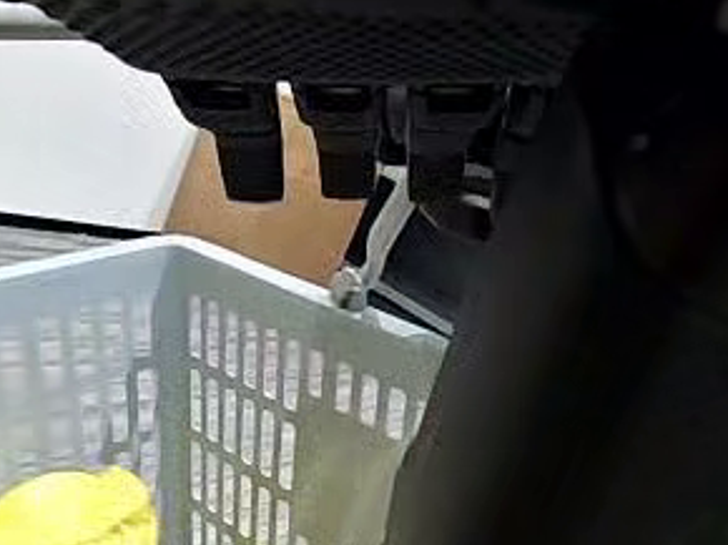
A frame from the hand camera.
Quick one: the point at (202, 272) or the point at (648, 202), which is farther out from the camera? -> I'd go with the point at (202, 272).
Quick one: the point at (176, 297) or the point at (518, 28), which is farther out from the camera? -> I'd go with the point at (176, 297).
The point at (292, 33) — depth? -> 80 mm.
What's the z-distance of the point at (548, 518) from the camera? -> 73 mm.
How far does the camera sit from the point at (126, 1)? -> Estimated at 75 mm.
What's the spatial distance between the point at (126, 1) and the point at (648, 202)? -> I get 52 mm.
